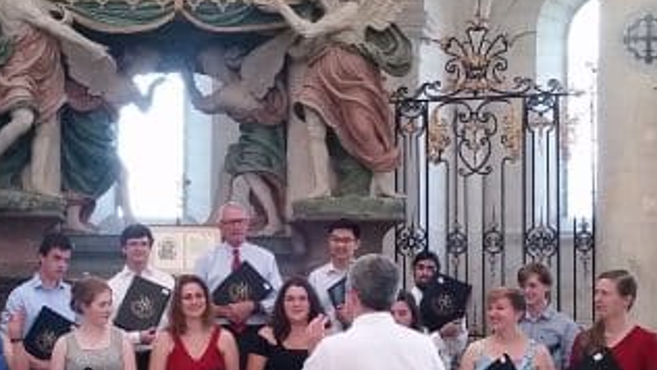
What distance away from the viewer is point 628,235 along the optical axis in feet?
33.0

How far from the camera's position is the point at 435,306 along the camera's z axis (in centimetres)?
767

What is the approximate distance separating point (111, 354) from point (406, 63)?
15.6 ft

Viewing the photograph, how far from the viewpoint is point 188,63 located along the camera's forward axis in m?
11.0

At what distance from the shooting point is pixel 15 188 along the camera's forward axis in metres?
10.3

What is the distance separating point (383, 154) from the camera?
10.6 m

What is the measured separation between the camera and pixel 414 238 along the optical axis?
40.1 ft

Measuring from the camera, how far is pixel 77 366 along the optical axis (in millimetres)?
6390

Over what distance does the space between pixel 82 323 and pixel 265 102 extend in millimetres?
4529

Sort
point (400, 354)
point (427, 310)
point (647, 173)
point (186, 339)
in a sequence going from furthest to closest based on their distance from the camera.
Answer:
point (647, 173) → point (427, 310) → point (186, 339) → point (400, 354)

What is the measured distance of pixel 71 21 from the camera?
10.3 meters

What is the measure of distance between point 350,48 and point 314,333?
14.4ft

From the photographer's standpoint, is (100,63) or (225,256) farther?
(100,63)

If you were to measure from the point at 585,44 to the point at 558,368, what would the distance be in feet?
54.5

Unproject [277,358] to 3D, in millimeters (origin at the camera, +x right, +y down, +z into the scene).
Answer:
(-246, 839, 6532)

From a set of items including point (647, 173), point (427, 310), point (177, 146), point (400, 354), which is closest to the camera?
point (400, 354)

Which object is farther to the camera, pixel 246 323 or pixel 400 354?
pixel 246 323

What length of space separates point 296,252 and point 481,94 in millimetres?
1908

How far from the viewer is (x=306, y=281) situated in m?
6.49

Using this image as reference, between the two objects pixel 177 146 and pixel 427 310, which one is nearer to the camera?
pixel 427 310

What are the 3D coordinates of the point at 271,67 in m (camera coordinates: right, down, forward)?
(-0.46, -0.93, 10.78)

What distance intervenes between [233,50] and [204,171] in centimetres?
910

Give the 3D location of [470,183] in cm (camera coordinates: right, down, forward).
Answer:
(217, -1, 2099)
